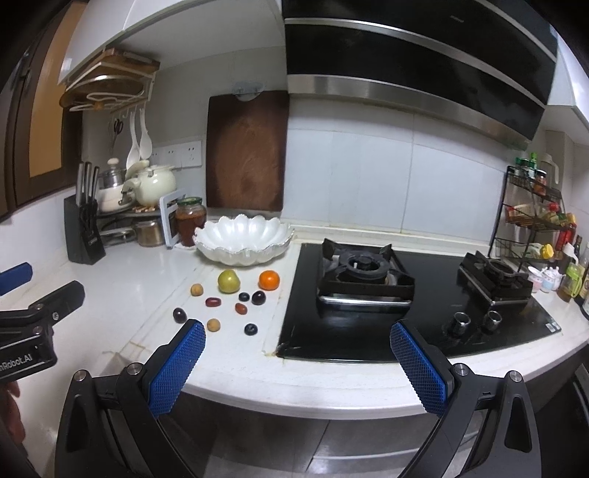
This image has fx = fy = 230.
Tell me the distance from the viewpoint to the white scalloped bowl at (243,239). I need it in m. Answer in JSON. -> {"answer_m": 0.699}
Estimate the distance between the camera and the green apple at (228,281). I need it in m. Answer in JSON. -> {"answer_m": 0.441}
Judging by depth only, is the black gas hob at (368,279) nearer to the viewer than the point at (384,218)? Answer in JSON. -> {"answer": true}
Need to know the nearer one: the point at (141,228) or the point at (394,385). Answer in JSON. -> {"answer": "point at (394,385)"}
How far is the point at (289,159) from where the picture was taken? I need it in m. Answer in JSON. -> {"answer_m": 0.668}
